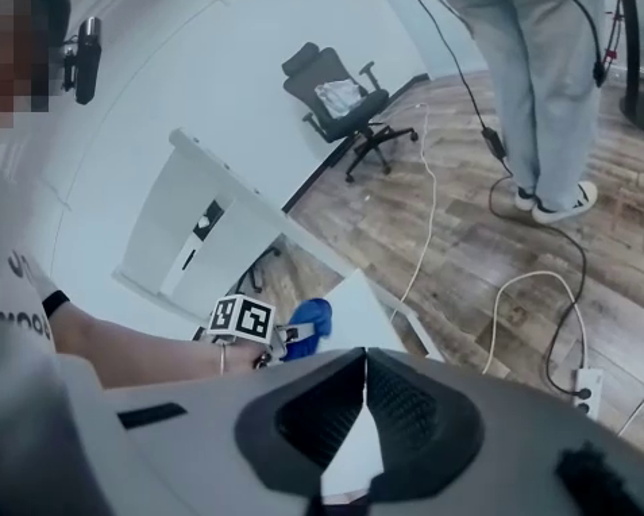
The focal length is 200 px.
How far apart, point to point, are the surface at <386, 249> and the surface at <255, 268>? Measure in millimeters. Approximately 1553 millimeters.
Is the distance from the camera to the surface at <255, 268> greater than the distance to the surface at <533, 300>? Yes.
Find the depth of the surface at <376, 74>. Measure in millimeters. Approximately 1807 millimeters.
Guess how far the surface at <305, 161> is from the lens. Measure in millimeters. Approximately 2114 millimeters.
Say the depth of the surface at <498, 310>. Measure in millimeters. Approximately 501 millimeters.
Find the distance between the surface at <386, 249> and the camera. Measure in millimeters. Approximately 991 millimeters.
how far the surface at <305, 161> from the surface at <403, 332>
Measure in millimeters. Approximately 1996 millimeters.
